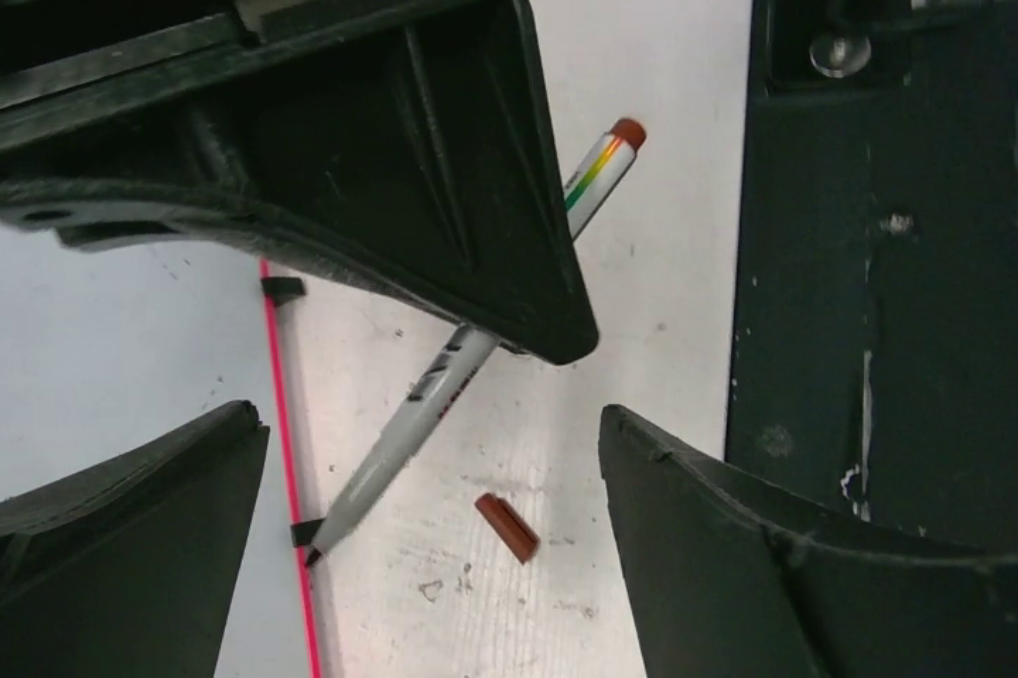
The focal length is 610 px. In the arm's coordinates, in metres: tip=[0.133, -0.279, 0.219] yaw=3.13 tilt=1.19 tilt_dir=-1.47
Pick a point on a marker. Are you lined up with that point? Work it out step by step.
Marker: pixel (461, 359)
Where the gripper would land, going straight down: (426, 416)
Offset right in the image ≈ 0.011 m
Offset up in the image ≈ 0.012 m
Image right, in the arm's axes = (cos(yaw), sin(yaw)) = (cos(3.13), sin(3.13)) = (-1.000, 0.012)
Image up, in the arm's axes = (-sin(yaw), cos(yaw)) = (-0.012, -1.000)
Move = offset right · image right + offset up · image up = 0.011 · (-1.000, 0.012) + 0.012 · (-0.012, -1.000) = (-0.011, -0.012) m
Goal = tip + move = (0.133, -0.279) + (-0.011, -0.012) = (0.122, -0.291) m
Distance to move = √((-0.011)² + (-0.012)²) = 0.016 m
Lined up (within 0.02 m)? 0.016 < 0.02, so yes
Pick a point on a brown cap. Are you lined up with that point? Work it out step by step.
Brown cap: pixel (506, 523)
Where the gripper would land, going straight down: (426, 416)
Offset right in the image ≈ -0.022 m (measured parallel to the ground, though from here the point appears right of the landing spot)
Offset up in the image ≈ -0.024 m
Image right, in the arm's axes = (cos(yaw), sin(yaw)) = (cos(3.13), sin(3.13)) = (-1.000, 0.012)
Image up, in the arm's axes = (-sin(yaw), cos(yaw)) = (-0.012, -1.000)
Move = offset right · image right + offset up · image up = -0.022 · (-1.000, 0.012) + (-0.024) · (-0.012, -1.000) = (0.022, 0.024) m
Goal = tip + move = (0.133, -0.279) + (0.022, 0.024) = (0.155, -0.255) m
Distance to move = √(0.022² + 0.024²) = 0.033 m
Lined up (within 0.02 m)? 0.033 ≥ 0.02, so no
